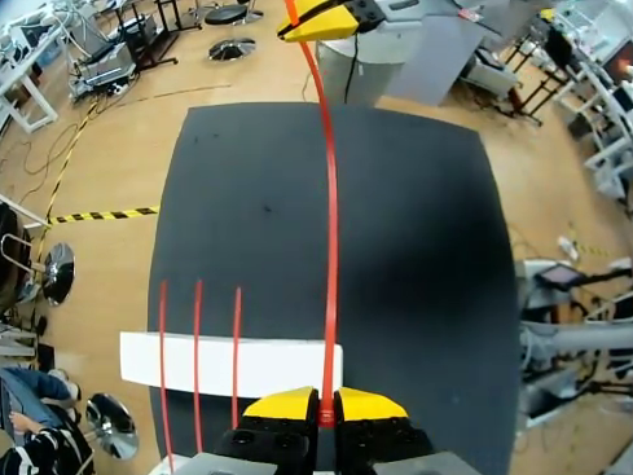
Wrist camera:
From where the picture was taken, the surface at (222, 282) is about 40 centimeters away.
The front-to-back separation from the surface at (535, 359) back to the surface at (443, 57) is 35 centimeters.
By my estimate, the surface at (216, 365) is 27 centimeters from the camera.
